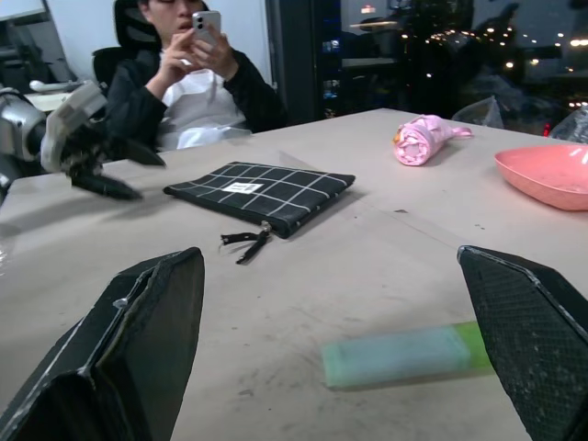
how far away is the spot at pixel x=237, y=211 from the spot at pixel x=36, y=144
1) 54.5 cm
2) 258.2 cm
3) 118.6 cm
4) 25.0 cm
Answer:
4
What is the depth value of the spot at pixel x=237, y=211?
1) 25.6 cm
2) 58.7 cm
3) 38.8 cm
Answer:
3
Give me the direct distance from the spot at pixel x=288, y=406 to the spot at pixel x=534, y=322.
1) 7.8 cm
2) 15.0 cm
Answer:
2
